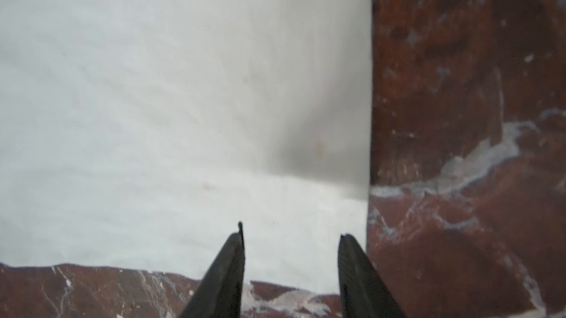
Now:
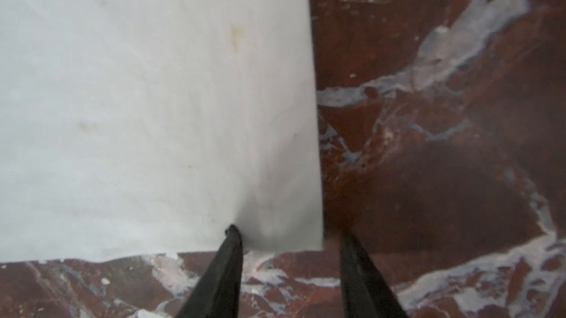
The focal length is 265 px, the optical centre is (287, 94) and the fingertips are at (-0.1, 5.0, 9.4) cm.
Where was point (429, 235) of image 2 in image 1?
[444, 296]
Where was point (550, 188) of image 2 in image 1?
[540, 274]
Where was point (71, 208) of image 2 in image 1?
[184, 238]
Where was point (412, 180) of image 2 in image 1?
[433, 254]
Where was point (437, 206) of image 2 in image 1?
[451, 275]
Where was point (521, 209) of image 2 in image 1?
[516, 287]
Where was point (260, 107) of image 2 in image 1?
[328, 189]
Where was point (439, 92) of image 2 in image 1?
[455, 197]
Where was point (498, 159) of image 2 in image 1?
[498, 248]
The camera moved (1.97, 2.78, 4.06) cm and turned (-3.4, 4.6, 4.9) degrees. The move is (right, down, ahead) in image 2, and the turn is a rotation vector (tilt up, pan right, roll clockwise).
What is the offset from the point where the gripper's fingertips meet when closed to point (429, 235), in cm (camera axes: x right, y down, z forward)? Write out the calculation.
Match in image 1: (444, 296)
Lens distortion: small, but non-square pixels can throw off triangulation
Depth by eye ≈ 9.3 cm
Right of the camera ≈ 5.0 cm
Down from the camera ≈ 4.6 cm
Offset = (right, down, depth) − fingertips = (5.0, 4.6, 9.3) − (-0.1, 5.0, 9.4) = (5.1, -0.4, -0.1) cm
Between the fingers? no
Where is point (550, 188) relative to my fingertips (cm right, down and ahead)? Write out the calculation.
Match in image 1: (540, 274)
Lens distortion: small
With the camera's turn undone = (540, 274) rotated by (3.4, -4.6, -4.9) degrees = (507, 222)
Disparity in x = 507 − 550 = -43 px
Pixels from centre = 507 − 287 = 220 px
Depth = (focal length × move right − pixels from centre × move ahead) / disparity = (265 × 1.97 − 220 × 4.06) / (-43) = (522.05 − 893.2) / (-43) = -371.15 / (-43) = 8.6 cm
Right of the camera ≈ 8.6 cm
Down from the camera ≈ 2.8 cm
Offset = (right, down, depth) − fingertips = (8.6, 2.8, 8.6) − (-0.1, 5.0, 9.4) = (8.7, -2.2, -0.8) cm
Between the fingers? no
